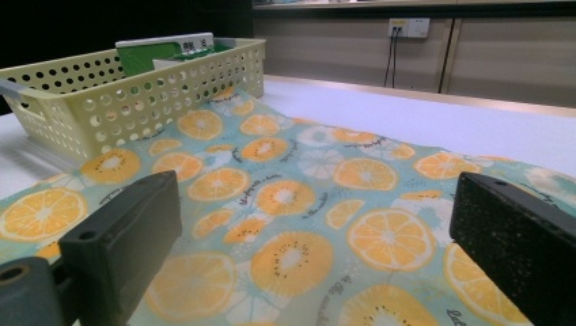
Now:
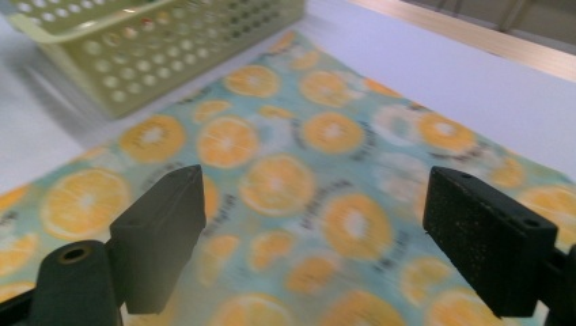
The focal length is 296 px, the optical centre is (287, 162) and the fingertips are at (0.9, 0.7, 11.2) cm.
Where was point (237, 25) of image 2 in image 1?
[207, 96]
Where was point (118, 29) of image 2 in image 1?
[113, 90]
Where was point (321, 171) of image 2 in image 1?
[255, 172]
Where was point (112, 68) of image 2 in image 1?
[102, 124]
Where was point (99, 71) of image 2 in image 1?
[91, 125]
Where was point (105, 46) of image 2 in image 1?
[99, 105]
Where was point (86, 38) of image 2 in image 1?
[86, 96]
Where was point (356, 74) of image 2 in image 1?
[285, 116]
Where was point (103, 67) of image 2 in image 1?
[95, 122]
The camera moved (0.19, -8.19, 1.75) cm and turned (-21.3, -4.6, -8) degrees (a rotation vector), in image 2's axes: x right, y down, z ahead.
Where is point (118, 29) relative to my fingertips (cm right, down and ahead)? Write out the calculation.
Same point in image 1: (113, 90)
Lens distortion: small
Without the rotation = (113, 90) rotated by (21.3, 4.6, 8) degrees = (135, -66)
Shift in y = -66 - 29 = -95 px
Pixels from centre = -66 - 162 = -228 px
Depth = (focal length * move down - pixels from centre * move ahead) / shift = (296 * (-8.19) - (-228) * 1.75) / (-95) = (-2424.24 - (-399)) / (-95) = -2025.24 / (-95) = 21.3 cm
Right of the camera ≈ -12.3 cm
Down from the camera ≈ -9.7 cm
Offset = (right, down, depth) - fingertips = (-12.3, -9.7, 21.3) - (0.9, 0.7, 11.2) = (-13.2, -10.4, 10.1) cm
Would the fingertips close on that exact spot? no
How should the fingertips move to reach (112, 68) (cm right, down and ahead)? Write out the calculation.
Same point in image 1: (102, 124)
Lens distortion: small
Without the rotation = (102, 124) rotated by (21.3, 4.6, 8) degrees = (126, -22)
Shift in y = -22 - 68 = -90 px
Pixels from centre = -22 - 162 = -184 px
Depth = (focal length * move down - pixels from centre * move ahead) / shift = (296 * (-8.19) - (-184) * 1.75) / (-90) = (-2424.24 - (-322)) / (-90) = -2102.24 / (-90) = 23.4 cm
Right of the camera ≈ -14.0 cm
Down from the camera ≈ -7.5 cm
Offset = (right, down, depth) - fingertips = (-14.0, -7.5, 23.4) - (0.9, 0.7, 11.2) = (-14.9, -8.2, 12.2) cm
Would the fingertips close on that exact spot? no
